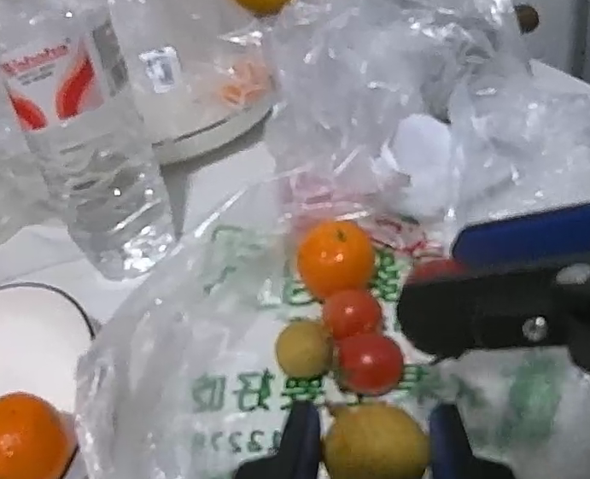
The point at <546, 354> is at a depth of 210mm.
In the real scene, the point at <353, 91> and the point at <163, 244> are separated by 147mm, point to point.
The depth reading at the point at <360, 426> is 110mm.
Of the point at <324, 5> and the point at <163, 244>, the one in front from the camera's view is the point at <324, 5>.
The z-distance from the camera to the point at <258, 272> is 272mm.
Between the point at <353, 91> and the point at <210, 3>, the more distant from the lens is the point at <210, 3>.
